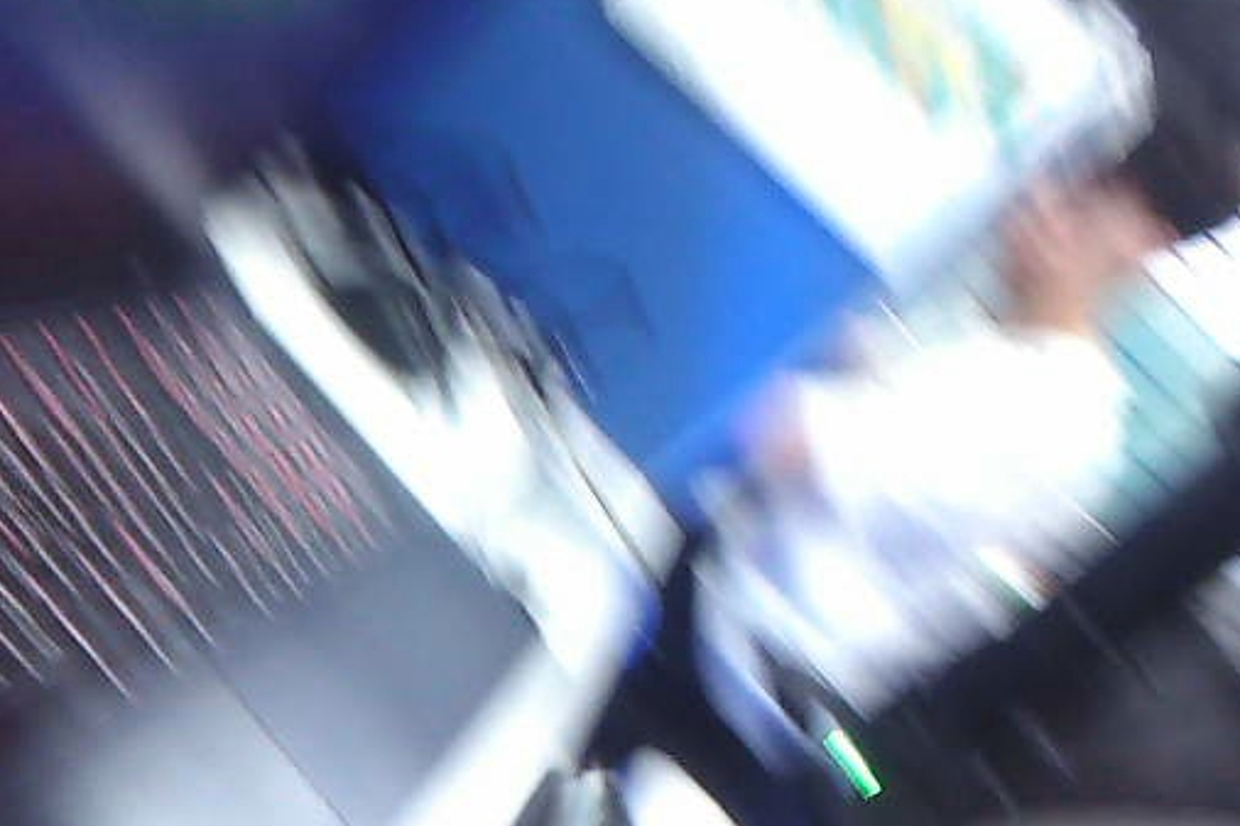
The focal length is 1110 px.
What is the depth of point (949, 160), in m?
0.733
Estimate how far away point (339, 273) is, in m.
0.550
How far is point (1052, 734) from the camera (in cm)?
49.2
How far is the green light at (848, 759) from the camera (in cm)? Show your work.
Actual size ≈ 3.2 cm
Edge pixels: (831, 734), (873, 794)
Size in pixels = √((873 − 831)² + (794 − 734)²) = 73 px
Distance = focal length × actual size / size in pixels = 1110 × 3.2 / 73 = 48.7 cm
